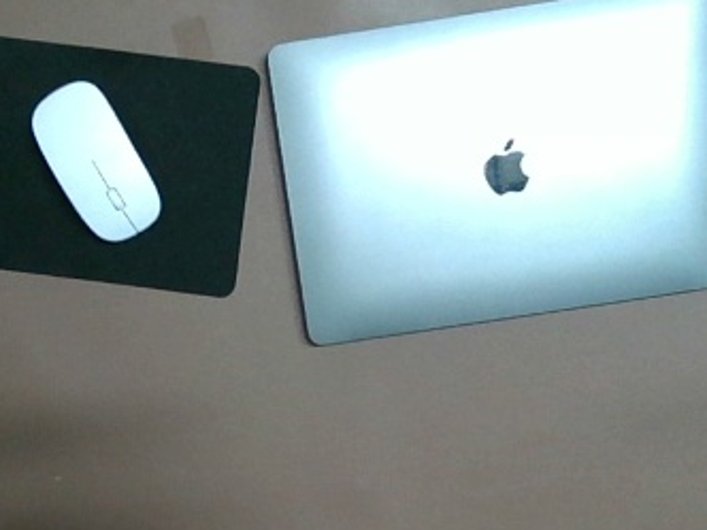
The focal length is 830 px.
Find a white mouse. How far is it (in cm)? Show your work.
Location: (92, 158)
Edge pixels: (56, 92), (136, 235)
Size in pixels = √((136 - 56)² + (235 - 92)²) = 164 px
Real size ≈ 11.2 cm
Depth = focal length · real size / size in pixels = 830 · 11.2 / 164 = 56.7 cm
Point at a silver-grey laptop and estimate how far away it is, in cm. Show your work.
Location: (510, 162)
Edge pixels: (486, 12), (530, 314)
Size in pixels = √((530 - 486)² + (314 - 12)²) = 305 px
Real size ≈ 21.1 cm
Depth = focal length · real size / size in pixels = 830 · 21.1 / 305 = 57.4 cm
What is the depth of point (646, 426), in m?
0.607
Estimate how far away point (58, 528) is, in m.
0.629
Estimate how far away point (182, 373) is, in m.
0.609
